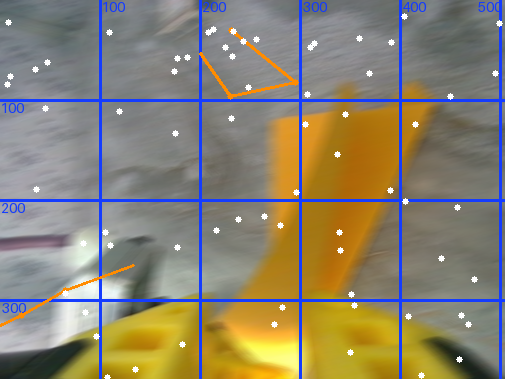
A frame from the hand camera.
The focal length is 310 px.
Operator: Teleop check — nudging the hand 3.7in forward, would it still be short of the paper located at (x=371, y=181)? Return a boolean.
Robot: False
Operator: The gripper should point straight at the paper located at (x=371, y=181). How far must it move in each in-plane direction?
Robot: 2.0in to the right / 0.7in up.
